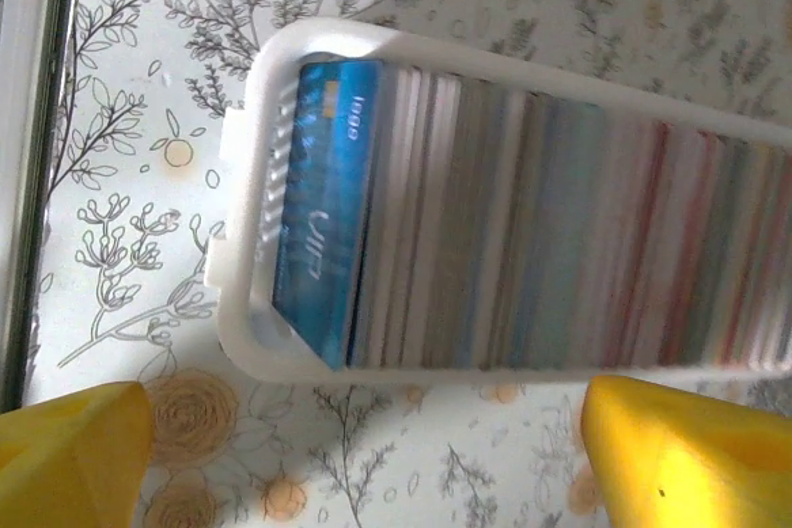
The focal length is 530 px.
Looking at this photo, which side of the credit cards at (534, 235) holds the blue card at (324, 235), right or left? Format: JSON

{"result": "left"}

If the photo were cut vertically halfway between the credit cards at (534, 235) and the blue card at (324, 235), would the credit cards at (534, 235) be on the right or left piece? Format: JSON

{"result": "right"}

